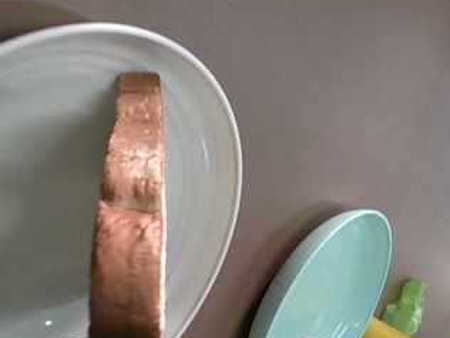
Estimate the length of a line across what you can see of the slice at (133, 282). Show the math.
True span ≈ 1.8 cm
Endpoints: (91, 282), (163, 282)
Span in the image = 163 - 91 = 72 px
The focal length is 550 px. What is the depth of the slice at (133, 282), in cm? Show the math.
Depth = focal length · true span / span in the image = 550 · 1.8 / 72 = 13.8 cm
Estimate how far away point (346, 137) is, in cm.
43.6
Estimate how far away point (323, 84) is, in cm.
38.4
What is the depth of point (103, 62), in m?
0.22
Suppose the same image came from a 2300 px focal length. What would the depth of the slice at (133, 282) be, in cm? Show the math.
Depth = focal length · true span / span in the image = 2300 · 1.8 / 72 = 57.5 cm
